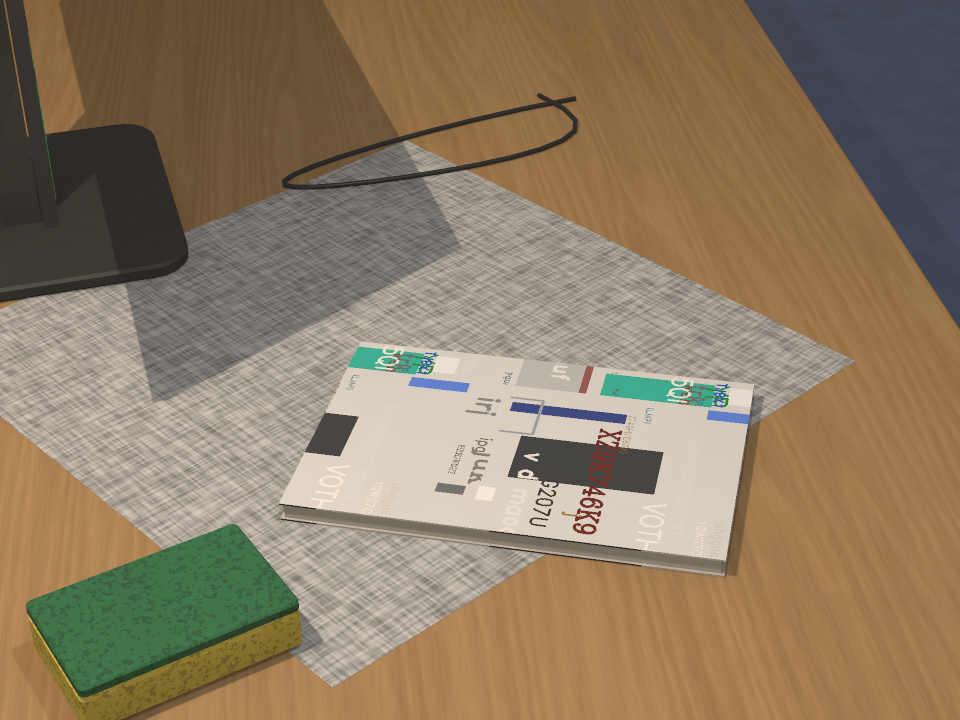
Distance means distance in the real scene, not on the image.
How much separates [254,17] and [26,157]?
39.4cm

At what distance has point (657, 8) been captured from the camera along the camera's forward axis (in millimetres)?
1517

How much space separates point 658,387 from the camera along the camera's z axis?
1020mm

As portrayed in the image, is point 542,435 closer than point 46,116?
Yes

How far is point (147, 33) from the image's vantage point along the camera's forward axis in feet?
4.88

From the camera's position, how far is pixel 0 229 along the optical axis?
1190 mm

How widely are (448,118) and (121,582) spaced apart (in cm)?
58.6

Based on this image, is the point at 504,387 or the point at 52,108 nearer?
the point at 504,387

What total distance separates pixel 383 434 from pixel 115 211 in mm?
329

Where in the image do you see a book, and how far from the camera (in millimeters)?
[529,457], 966 millimeters

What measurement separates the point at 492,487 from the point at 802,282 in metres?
0.30

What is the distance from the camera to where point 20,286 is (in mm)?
1129

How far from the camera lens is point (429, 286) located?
113.9 cm

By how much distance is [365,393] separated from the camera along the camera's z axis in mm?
1020

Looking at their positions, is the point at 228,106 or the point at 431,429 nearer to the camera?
the point at 431,429

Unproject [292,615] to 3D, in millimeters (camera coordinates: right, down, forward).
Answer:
(-90, 122, 847)

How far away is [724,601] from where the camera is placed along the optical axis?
88.2 cm

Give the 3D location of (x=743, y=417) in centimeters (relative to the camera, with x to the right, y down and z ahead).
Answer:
(14.8, 3.2, 99.4)
